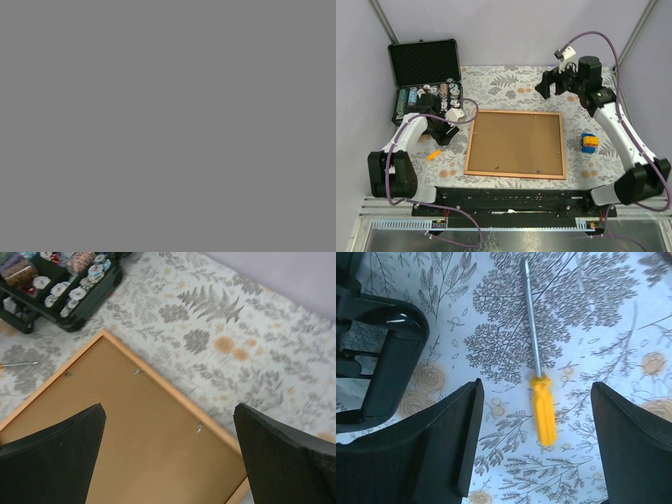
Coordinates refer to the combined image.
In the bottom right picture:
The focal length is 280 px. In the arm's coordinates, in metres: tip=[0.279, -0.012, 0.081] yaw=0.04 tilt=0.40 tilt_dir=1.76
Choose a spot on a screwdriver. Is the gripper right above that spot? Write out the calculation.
Screwdriver: pixel (545, 419)
Where the gripper would land: (544, 328)
Error right in the image ≈ 0.002 m
Error up in the image ≈ -0.078 m
Image right, in the arm's axes = (cos(yaw), sin(yaw)) = (cos(0.04), sin(0.04)) = (0.999, 0.040)
Image up, in the arm's axes = (-sin(yaw), cos(yaw)) = (-0.040, 0.999)
Move = error right × image right + error up × image up = 0.002 × (0.999, 0.040) + (-0.078) × (-0.040, 0.999) = (0.005, -0.078) m
Target = tip + move = (0.279, -0.012) + (0.005, -0.078) = (0.284, -0.090) m
Distance to move = √(0.005² + (-0.078)²) = 0.078 m
Lined up (within 0.02 m)? 0.078 ≥ 0.02, so no
